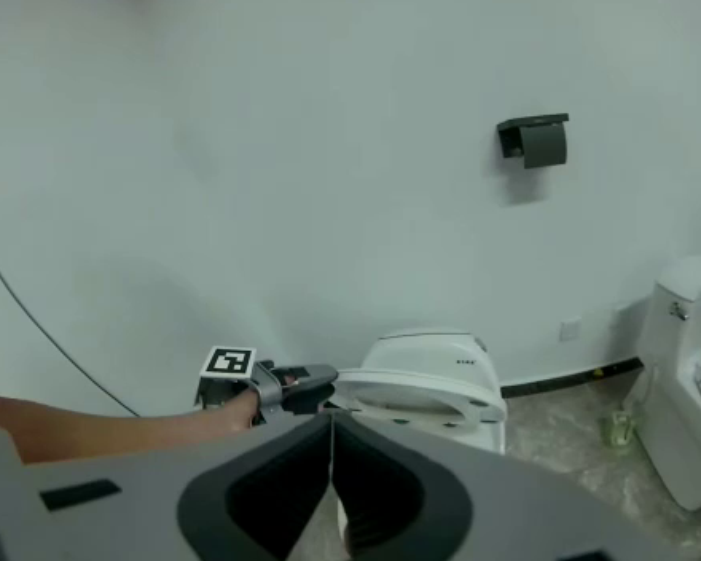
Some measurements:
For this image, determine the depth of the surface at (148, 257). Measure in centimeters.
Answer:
60.2 centimeters.
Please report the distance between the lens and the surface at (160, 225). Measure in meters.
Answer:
0.657 meters.
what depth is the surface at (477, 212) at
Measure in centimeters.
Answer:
69.4 centimeters.
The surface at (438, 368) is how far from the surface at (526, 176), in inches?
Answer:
24.3 inches.
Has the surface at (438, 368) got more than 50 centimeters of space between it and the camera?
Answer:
Yes.
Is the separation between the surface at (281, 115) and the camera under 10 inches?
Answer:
No.
